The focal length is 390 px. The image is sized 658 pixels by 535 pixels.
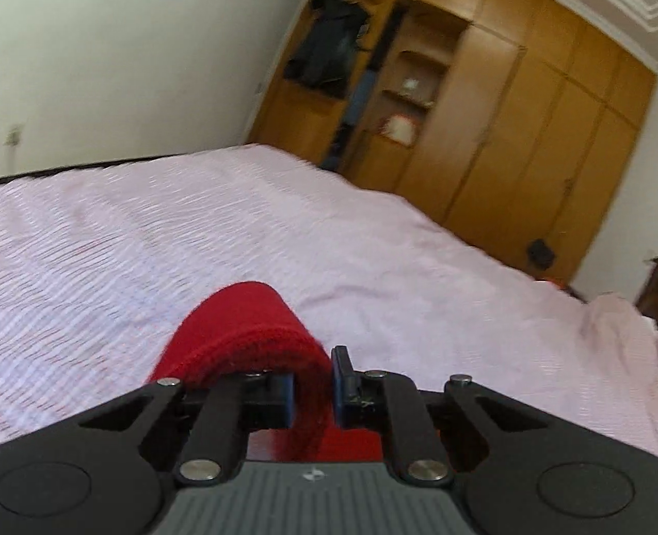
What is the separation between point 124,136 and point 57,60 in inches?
26.22

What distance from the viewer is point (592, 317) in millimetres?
1285

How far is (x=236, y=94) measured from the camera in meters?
2.582

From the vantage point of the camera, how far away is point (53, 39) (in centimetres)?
100.1

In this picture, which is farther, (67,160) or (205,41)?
(205,41)

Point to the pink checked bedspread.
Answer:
(109, 250)

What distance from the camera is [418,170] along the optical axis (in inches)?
100.43

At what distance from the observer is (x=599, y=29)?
1963 millimetres

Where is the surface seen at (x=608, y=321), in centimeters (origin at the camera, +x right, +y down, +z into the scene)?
(109.9, 21.2, 118.9)

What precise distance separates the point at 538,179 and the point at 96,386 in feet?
9.220

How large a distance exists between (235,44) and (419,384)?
8.326 feet

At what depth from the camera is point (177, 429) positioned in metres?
0.081

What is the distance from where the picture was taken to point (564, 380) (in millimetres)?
636

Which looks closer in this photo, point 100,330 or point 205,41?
point 100,330

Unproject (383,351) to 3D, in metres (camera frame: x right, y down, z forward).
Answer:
(0.072, 0.111, 0.492)

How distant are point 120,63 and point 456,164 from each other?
85.47 inches

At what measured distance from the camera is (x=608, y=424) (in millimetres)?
545

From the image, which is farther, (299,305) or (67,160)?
(67,160)
